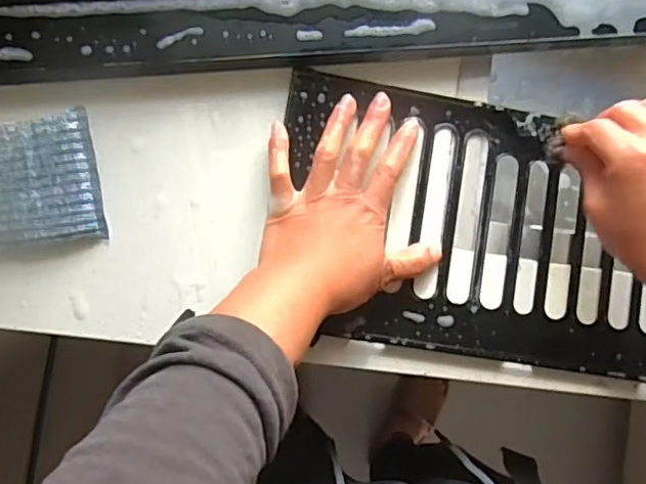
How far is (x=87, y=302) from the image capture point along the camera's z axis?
0.424 metres

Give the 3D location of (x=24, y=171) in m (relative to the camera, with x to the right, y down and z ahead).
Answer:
(-0.198, -0.048, 0.409)

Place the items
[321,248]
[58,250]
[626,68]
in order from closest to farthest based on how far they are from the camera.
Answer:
[321,248] < [58,250] < [626,68]

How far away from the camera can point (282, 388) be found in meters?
0.306

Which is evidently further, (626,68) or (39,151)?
(626,68)

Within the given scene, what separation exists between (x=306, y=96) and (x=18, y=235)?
217mm

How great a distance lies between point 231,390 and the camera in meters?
0.283

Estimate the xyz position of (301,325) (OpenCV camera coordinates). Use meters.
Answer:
(-0.011, 0.045, 0.332)

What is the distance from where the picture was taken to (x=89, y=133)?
1.360 feet

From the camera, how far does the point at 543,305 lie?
44.0 centimetres

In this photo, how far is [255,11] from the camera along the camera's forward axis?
1.446 feet

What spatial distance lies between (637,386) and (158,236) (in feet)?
1.212

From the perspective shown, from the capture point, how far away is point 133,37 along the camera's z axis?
0.433 meters

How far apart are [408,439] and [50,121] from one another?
39.13 inches

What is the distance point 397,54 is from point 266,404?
27.7cm

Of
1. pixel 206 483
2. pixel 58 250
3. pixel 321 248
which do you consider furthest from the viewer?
pixel 58 250

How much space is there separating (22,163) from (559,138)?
14.50 inches

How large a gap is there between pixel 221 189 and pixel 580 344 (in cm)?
28.7

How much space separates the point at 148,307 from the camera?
1.402 feet

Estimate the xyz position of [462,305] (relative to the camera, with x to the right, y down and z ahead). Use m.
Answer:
(0.102, 0.046, 0.438)

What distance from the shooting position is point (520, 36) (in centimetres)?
45.0

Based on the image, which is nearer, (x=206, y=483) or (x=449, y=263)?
(x=206, y=483)

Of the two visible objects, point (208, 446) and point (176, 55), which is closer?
point (208, 446)
